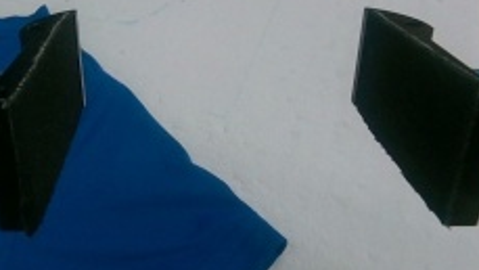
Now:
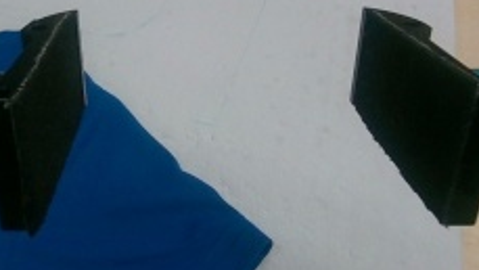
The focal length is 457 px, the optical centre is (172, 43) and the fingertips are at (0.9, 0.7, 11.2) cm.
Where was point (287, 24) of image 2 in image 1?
[305, 14]
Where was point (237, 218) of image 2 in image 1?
[249, 215]
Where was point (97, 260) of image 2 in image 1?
[102, 256]
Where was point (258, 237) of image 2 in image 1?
[272, 235]
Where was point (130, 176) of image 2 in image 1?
[139, 169]
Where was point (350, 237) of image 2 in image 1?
[369, 238]
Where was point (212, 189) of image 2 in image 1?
[223, 183]
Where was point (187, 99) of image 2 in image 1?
[199, 90]
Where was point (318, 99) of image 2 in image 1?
[337, 92]
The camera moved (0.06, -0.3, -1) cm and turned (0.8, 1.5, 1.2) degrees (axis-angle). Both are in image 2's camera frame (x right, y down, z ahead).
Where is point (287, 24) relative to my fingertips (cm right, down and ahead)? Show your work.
In image 1: (305, 14)
Lens distortion: small
Without the rotation = (305, 14) rotated by (-0.8, -1.5, -1.2) degrees = (291, 18)
Disparity in y = 18 - 24 = -6 px, too small to triangulate
Depth ≈ 31.1 cm
Right of the camera = (x - centre x) · depth / focal length = (287 - 172) · 31.1 / 457 = 7.8 cm
Down from the camera = (y - centre y) · depth / focal length = (24 - 43) · 31.1 / 457 = -1.3 cm
Offset = (right, down, depth) - fingertips = (7.8, -1.3, 31.1) - (0.9, 0.7, 11.2) = (6.9, -2.0, 19.9) cm
Between the fingers? no
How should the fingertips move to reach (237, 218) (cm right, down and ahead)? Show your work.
In image 1: (249, 215)
Lens distortion: small
Without the rotation = (249, 215) rotated by (-0.8, -1.5, -1.2) degrees = (241, 220)
Disparity in x = 241 - 237 = 4 px, too small to triangulate
Depth ≈ 20.5 cm
Right of the camera = (x - centre x) · depth / focal length = (237 - 172) · 20.5 / 457 = 2.9 cm
Down from the camera = (y - centre y) · depth / focal length = (218 - 43) · 20.5 / 457 = 7.9 cm
Offset = (right, down, depth) - fingertips = (2.9, 7.9, 20.5) - (0.9, 0.7, 11.2) = (2.0, 7.2, 9.3) cm
Between the fingers? no
